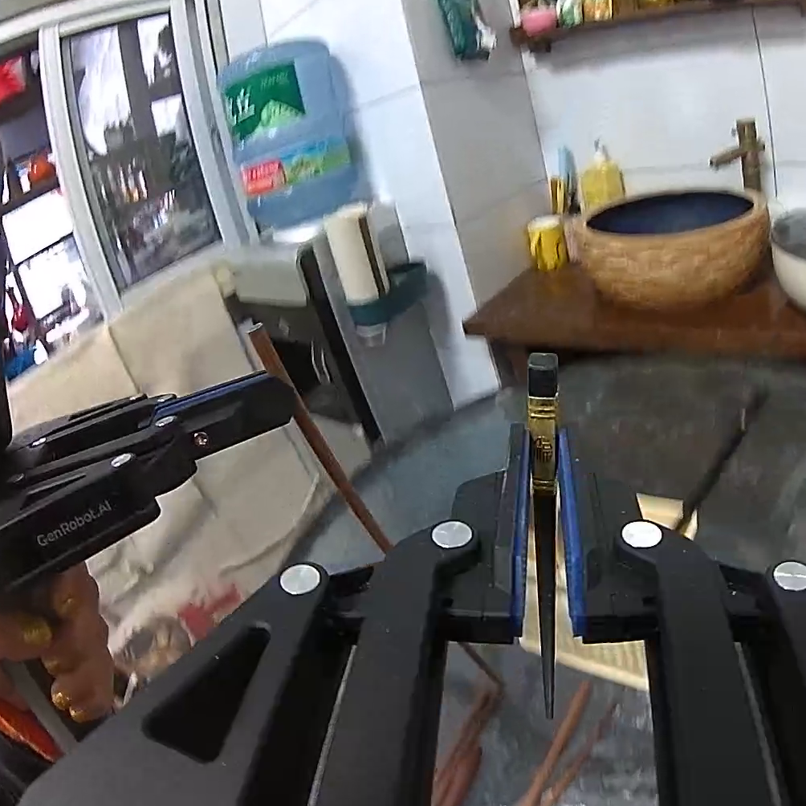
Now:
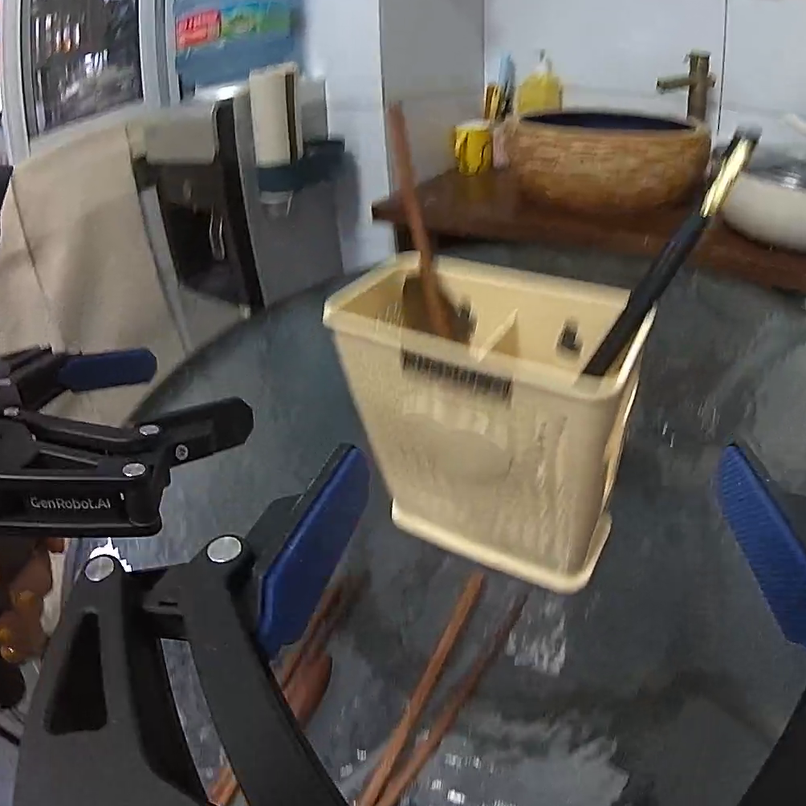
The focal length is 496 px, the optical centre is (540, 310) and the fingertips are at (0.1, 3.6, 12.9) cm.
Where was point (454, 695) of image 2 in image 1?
[571, 765]
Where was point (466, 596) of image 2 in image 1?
[577, 698]
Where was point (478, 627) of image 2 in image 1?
[589, 718]
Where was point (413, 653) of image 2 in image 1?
[540, 739]
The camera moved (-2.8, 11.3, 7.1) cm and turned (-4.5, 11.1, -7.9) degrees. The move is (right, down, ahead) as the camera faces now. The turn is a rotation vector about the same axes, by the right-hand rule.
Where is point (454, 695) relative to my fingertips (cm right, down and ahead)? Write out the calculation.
Match in image 1: (571, 765)
Lens distortion: too large to triangulate
Depth by eye ≈ 19.3 cm
Right of the camera ≈ -4.4 cm
Down from the camera ≈ 19.7 cm
Offset = (right, down, depth) - fingertips = (-4.4, 19.7, 19.3) - (0.1, 3.6, 12.9) = (-4.5, 16.1, 6.4) cm
Between the fingers? no
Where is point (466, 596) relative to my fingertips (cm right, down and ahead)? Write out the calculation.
Match in image 1: (577, 698)
Lens distortion: too large to triangulate
Depth by eye ≈ 24.8 cm
Right of the camera ≈ -4.3 cm
Down from the camera ≈ 16.5 cm
Offset = (right, down, depth) - fingertips = (-4.3, 16.5, 24.8) - (0.1, 3.6, 12.9) = (-4.4, 12.9, 11.9) cm
Between the fingers? no
